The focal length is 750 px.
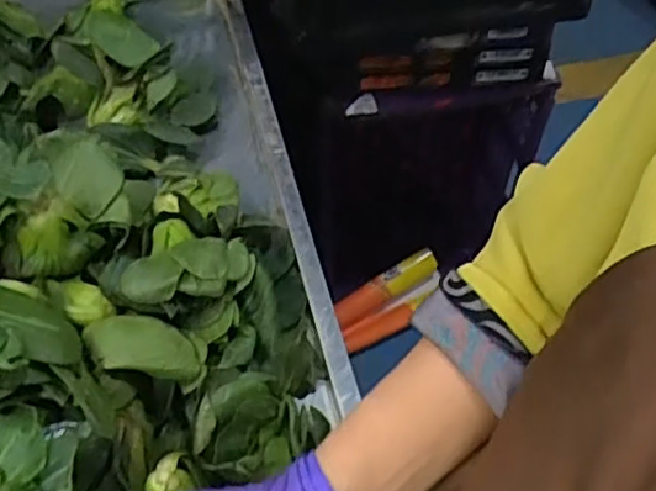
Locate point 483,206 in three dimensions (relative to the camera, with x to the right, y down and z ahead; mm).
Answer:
(326, -81, 1527)

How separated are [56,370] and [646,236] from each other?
0.386 metres

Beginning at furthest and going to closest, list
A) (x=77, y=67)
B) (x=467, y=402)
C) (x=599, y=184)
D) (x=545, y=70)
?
1. (x=545, y=70)
2. (x=77, y=67)
3. (x=467, y=402)
4. (x=599, y=184)

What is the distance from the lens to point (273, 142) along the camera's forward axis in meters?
0.743

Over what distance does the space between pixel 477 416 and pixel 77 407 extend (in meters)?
0.266

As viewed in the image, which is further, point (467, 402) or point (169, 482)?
point (169, 482)

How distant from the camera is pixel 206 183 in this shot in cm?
66.7

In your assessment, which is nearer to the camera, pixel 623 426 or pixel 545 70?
pixel 623 426

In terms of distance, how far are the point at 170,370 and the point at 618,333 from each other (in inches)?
14.70

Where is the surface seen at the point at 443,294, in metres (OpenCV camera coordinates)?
(0.064, 0.027, 0.404)

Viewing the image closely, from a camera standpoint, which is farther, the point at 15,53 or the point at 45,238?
the point at 15,53

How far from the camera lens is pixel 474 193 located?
150.4 cm

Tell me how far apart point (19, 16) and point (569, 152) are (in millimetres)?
660

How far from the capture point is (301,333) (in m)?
0.633

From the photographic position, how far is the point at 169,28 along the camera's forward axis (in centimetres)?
85.4

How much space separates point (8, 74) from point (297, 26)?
1.086ft

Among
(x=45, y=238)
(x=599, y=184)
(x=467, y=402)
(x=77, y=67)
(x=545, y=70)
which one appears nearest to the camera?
(x=599, y=184)

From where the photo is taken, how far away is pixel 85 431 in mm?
488

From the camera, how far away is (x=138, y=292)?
550 millimetres

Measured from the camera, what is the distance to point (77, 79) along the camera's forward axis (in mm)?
767

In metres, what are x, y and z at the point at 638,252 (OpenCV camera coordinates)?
(0.106, 0.002, 0.245)

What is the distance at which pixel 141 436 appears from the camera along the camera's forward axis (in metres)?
0.556

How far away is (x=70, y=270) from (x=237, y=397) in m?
0.163
